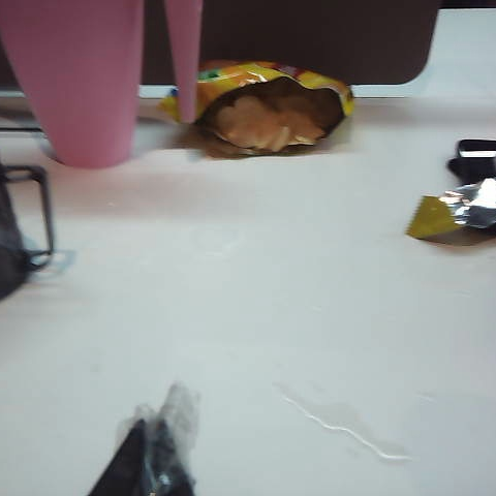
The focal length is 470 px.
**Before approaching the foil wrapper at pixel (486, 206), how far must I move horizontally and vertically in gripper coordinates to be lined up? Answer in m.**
0.227 m to the right, 0.081 m down.

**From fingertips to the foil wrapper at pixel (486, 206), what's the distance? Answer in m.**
0.360 m.

